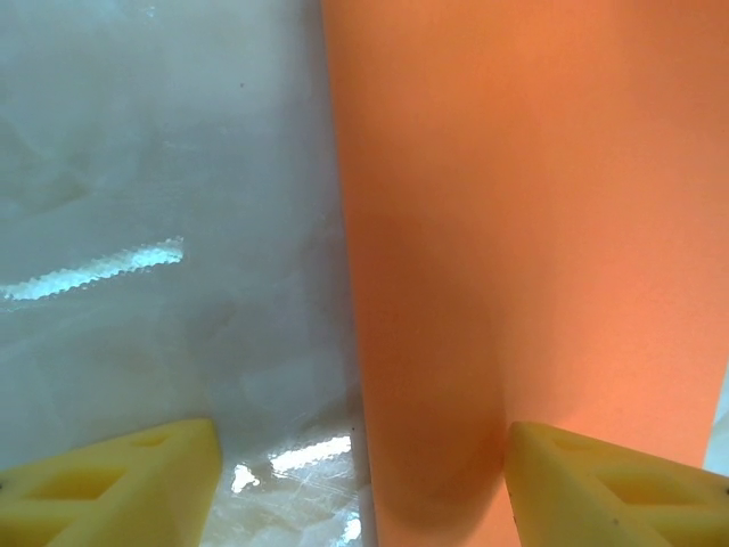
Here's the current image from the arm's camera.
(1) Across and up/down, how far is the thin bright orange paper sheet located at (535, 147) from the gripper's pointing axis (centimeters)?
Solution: right by 3.7 cm / up by 5.5 cm
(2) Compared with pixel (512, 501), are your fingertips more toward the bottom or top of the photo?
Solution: top
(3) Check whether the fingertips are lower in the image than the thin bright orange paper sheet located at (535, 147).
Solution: yes
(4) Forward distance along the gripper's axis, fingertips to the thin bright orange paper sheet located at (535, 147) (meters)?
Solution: 0.028 m
